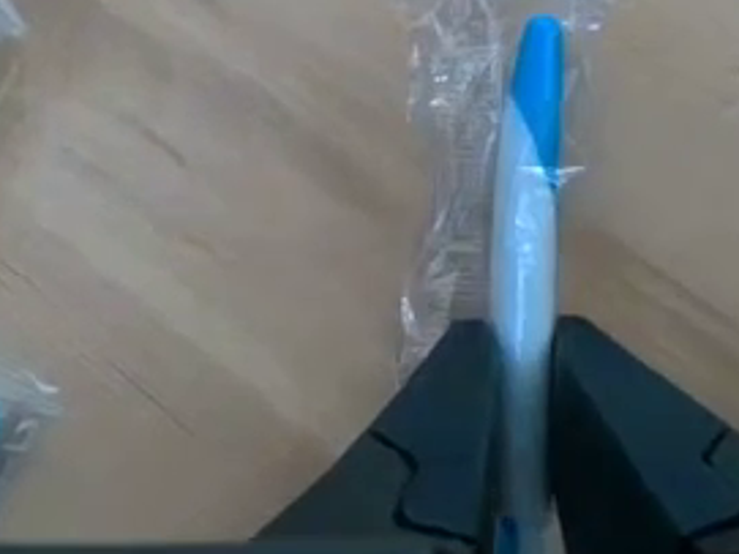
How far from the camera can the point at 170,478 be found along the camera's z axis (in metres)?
0.12

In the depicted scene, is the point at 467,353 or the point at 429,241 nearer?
the point at 467,353

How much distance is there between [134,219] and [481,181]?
4.6 cm

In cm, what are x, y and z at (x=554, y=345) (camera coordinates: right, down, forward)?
(2.0, 0.7, 9.6)

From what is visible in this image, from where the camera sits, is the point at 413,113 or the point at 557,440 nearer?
the point at 557,440

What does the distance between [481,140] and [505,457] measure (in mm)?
40

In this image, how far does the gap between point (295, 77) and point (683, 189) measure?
0.05 meters

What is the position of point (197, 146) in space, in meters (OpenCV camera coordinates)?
(-0.023, -0.018, 0.119)

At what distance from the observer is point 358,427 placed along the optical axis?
0.11 metres

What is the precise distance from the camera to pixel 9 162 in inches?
4.82

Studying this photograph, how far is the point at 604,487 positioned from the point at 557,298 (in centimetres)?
3.6

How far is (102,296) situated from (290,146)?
0.03m

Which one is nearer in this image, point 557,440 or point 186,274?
point 557,440

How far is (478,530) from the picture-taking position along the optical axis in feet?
0.21

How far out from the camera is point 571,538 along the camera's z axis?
0.292 ft

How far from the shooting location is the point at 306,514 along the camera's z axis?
64 millimetres

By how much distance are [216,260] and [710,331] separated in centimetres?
6.4

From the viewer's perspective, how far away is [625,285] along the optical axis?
0.363 feet

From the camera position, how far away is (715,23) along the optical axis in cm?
11.1

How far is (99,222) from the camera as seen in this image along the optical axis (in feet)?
0.39

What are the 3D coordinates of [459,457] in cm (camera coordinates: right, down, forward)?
(0.7, 1.4, 7.0)
